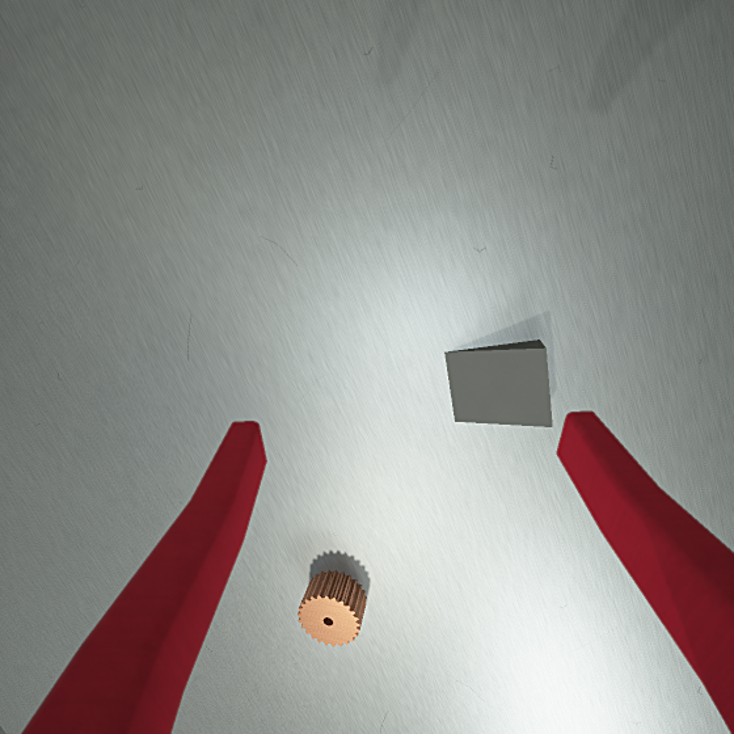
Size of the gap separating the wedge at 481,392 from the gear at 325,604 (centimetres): 14.3
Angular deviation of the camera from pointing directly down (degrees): 21
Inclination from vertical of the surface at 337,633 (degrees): 90
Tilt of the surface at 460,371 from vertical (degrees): 71
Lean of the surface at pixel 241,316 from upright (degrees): 90
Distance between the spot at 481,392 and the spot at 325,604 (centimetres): 18.0
